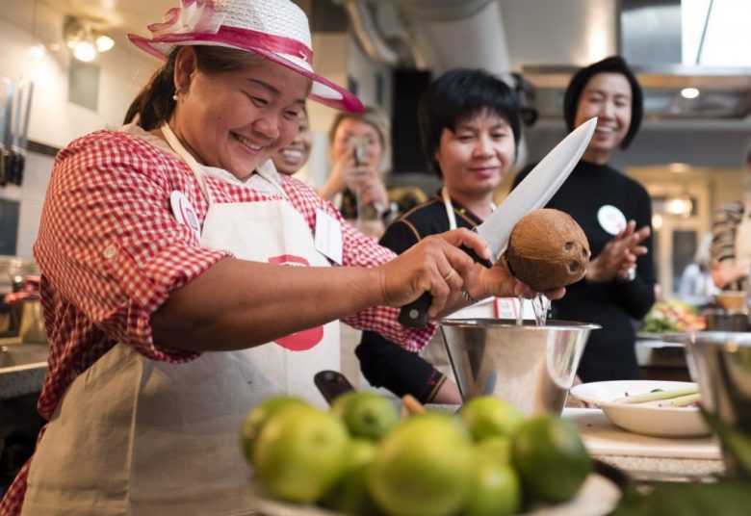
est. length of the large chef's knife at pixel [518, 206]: 40 cm
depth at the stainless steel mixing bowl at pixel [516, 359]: 146 cm
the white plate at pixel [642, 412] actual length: 18 cm
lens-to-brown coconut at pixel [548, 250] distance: 153 cm
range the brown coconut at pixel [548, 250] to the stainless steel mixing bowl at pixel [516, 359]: 17 cm
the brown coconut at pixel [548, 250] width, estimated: 11 cm
